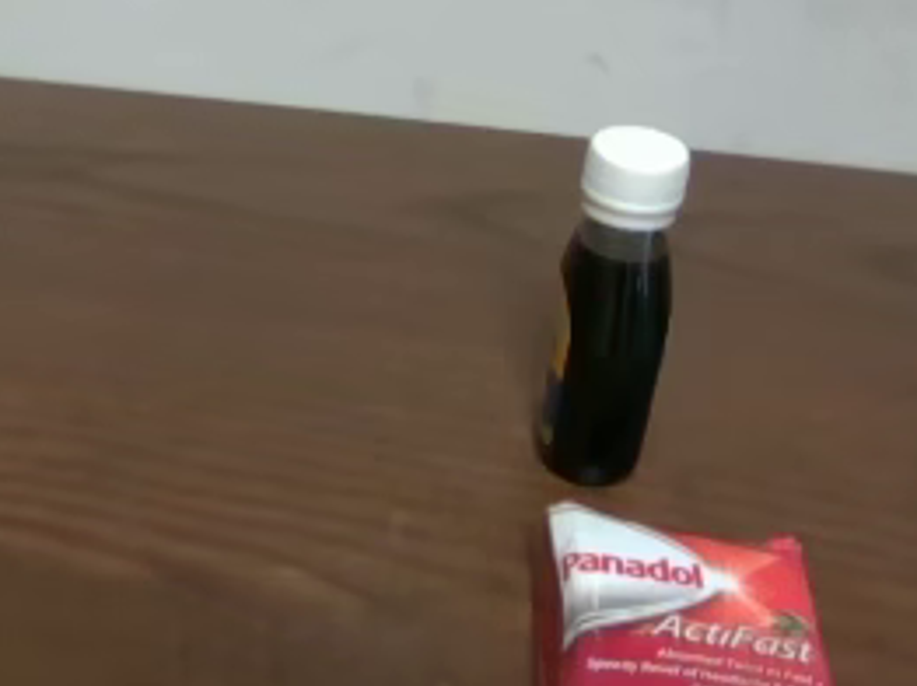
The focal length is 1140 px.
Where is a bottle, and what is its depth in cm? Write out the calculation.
Location: (610, 334)
Opposite edges: (566, 299), (667, 314)
Apparent size = √((667 - 566)² + (314 - 299)²) = 102 px
Physical size ≈ 3.0 cm
Depth = focal length · physical size / apparent size = 1140 · 3.0 / 102 = 33.5 cm
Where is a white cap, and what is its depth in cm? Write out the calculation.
Location: (635, 159)
Opposite edges: (587, 168), (684, 187)
Apparent size = √((684 - 587)² + (187 - 168)²) = 99 px
Physical size ≈ 2.7 cm
Depth = focal length · physical size / apparent size = 1140 · 2.7 / 99 = 31.1 cm
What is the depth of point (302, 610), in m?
0.320
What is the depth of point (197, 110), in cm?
61.4
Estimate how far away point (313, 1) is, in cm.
57.6
